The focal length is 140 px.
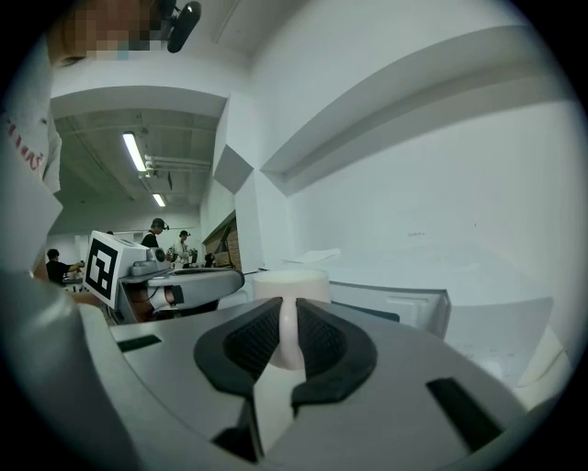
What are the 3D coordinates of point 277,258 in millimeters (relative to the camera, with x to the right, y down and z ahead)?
(-78, 152, 724)

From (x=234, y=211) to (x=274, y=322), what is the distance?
1386mm

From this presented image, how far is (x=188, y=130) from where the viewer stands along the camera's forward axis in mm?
1770

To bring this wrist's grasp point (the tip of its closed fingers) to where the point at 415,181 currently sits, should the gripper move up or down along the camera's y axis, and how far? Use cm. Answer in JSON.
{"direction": "up", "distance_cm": 20.1}

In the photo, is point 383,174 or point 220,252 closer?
point 383,174

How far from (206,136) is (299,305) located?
3184 millimetres

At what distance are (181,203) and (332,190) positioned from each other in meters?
5.842

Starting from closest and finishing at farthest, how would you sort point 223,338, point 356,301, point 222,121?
point 223,338
point 356,301
point 222,121

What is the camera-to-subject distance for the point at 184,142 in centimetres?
206.5

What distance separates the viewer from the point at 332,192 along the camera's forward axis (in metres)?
0.573

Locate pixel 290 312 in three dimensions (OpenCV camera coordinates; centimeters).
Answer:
(-0.2, 6.7, 10.3)

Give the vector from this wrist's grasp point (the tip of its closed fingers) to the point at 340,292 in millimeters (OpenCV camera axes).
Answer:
(72, 32, 66)

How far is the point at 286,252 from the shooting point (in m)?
0.757

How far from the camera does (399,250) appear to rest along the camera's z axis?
382 millimetres

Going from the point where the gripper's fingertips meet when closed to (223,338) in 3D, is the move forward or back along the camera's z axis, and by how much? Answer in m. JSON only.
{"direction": "back", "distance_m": 0.057}

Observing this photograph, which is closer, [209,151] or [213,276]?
[213,276]

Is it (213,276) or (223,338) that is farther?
(213,276)

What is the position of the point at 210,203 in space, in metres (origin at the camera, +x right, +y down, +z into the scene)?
(-1.636, -0.531, 2.509)

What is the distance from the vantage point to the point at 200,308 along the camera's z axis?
0.455 ft

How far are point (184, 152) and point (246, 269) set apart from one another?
3170 millimetres

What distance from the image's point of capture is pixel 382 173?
0.403 metres

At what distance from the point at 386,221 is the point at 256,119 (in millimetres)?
938

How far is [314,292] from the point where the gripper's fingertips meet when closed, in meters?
0.028

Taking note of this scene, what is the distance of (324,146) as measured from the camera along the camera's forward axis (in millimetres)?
574

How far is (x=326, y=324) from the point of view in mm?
71

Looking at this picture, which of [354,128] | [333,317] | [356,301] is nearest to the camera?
[333,317]

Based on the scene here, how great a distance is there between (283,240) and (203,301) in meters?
0.635
